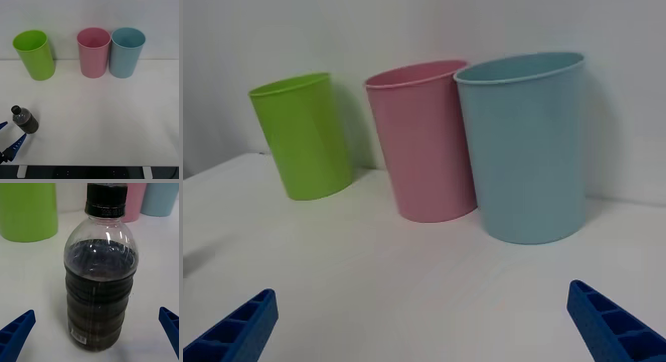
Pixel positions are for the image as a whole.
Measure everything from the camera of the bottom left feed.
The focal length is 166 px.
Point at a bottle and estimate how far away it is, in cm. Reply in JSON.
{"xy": [100, 270], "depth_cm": 12.8}
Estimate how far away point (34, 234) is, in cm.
38.9
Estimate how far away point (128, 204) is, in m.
0.499
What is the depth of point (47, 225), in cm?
40.0
